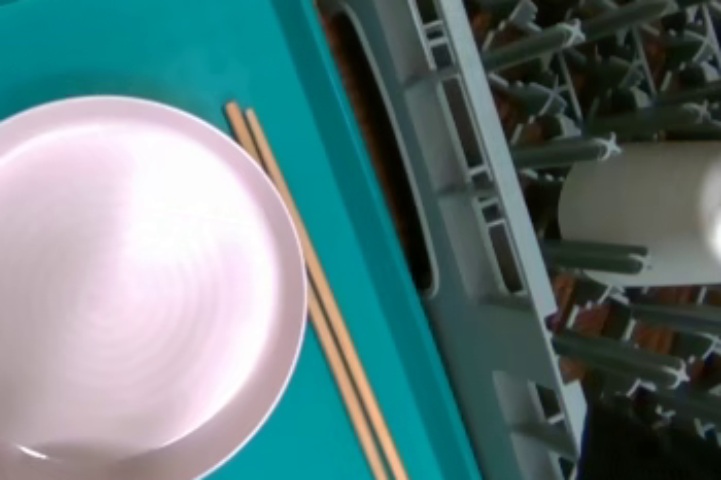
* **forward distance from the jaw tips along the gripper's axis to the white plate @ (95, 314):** 0.188 metres
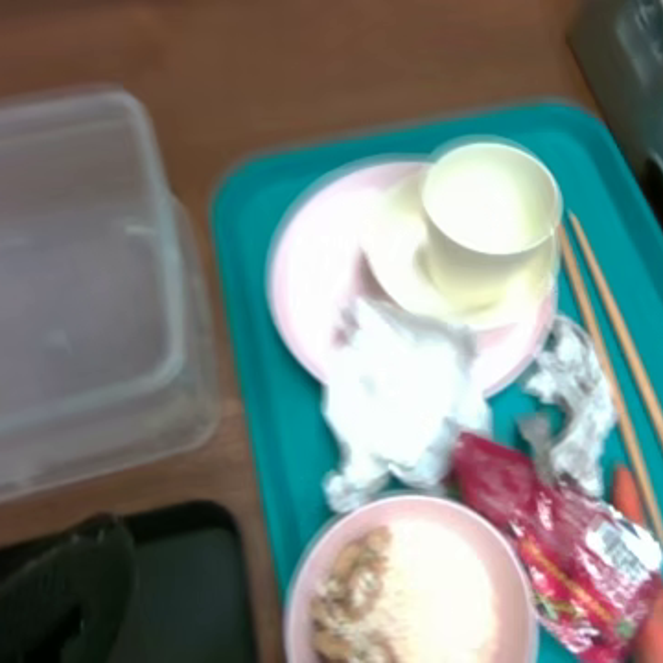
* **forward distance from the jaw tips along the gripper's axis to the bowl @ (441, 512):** 0.170 metres
